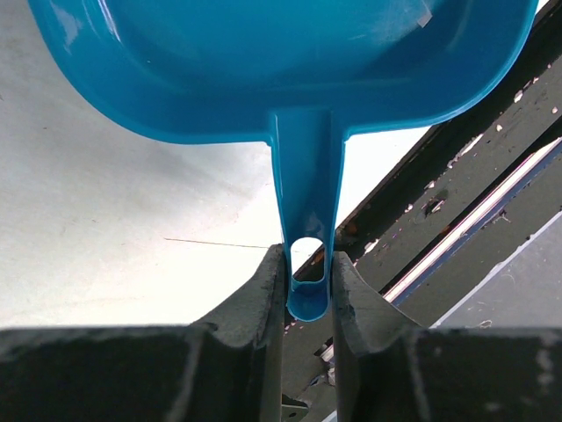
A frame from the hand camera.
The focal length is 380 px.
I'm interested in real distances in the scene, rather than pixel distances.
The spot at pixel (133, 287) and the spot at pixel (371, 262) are 131 mm apart.
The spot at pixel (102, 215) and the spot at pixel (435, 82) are 133 mm apart.
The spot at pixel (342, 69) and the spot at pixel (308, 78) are 11 mm apart.
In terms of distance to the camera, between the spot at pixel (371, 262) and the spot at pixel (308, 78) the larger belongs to the spot at pixel (371, 262).
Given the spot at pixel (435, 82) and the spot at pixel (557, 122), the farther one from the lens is the spot at pixel (557, 122).
